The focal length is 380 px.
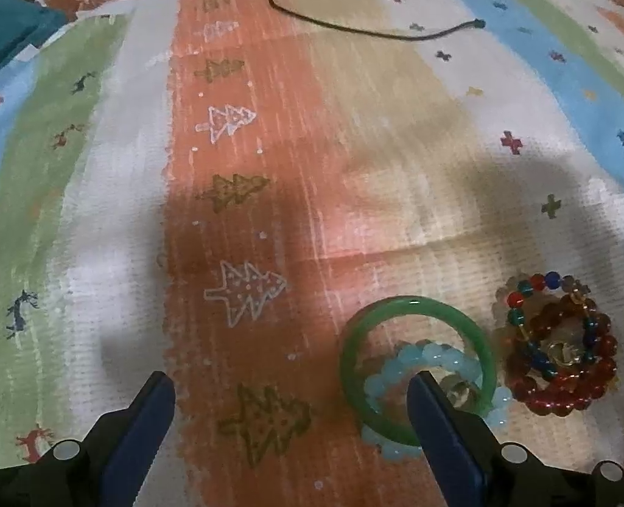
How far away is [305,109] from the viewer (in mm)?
248

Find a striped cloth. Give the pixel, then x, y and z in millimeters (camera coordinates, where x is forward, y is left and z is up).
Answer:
(259, 222), at (202, 29, 17)

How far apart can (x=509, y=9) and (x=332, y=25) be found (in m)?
0.248

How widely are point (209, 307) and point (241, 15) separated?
0.303m

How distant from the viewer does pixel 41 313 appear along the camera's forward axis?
17.6 centimetres

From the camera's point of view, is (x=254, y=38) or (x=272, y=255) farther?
(x=254, y=38)

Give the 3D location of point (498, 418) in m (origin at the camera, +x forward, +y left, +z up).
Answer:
(0.152, -0.092, -0.077)

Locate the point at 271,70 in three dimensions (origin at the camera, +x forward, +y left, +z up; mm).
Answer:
(271, 30, 145)

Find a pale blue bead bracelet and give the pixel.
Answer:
[430,356]

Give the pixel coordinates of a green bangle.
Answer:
[412,310]

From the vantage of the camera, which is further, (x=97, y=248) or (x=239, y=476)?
(x=97, y=248)

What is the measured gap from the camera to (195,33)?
30.7 cm

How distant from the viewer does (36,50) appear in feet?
1.134

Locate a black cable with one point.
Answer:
(340, 27)

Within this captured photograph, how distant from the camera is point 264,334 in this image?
0.175m

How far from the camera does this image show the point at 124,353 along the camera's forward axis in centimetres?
16.7

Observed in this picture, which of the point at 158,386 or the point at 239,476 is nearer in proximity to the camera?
the point at 158,386

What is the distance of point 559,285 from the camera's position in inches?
6.90

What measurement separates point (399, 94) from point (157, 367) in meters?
0.240

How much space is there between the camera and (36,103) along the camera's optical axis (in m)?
0.287

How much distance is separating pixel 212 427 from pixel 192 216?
0.379 feet
